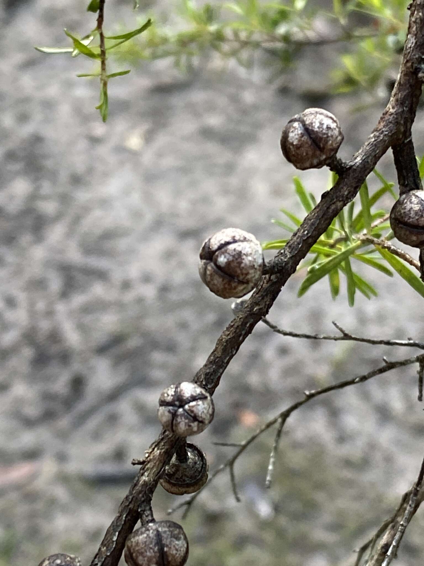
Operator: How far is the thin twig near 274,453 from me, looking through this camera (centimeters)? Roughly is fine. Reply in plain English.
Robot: It's roughly 15 cm from the lens.
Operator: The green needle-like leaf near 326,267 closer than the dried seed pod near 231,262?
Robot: Nope
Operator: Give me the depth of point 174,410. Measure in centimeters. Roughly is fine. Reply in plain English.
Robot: 11 cm, roughly.
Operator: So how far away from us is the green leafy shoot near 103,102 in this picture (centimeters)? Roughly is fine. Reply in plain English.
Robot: 12 cm or so.
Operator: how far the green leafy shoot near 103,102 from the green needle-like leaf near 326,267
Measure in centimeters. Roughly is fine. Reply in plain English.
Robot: Estimated: 4 cm.
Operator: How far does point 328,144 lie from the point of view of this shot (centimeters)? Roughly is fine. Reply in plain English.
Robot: 11 cm from the camera.
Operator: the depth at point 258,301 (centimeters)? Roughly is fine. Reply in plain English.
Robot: About 11 cm from the camera.
